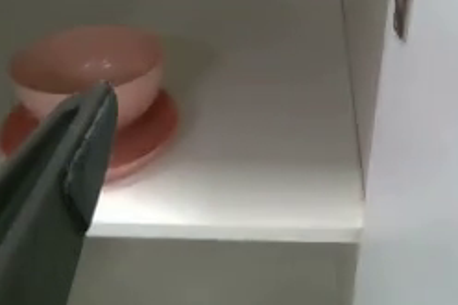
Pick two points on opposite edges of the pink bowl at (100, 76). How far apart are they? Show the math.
Actual size ≈ 13.7 cm
Edges: (10, 76), (161, 76)
Apparent size = 161 - 10 = 151 px
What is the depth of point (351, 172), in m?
0.535
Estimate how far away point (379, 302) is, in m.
0.441
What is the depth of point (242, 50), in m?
0.682
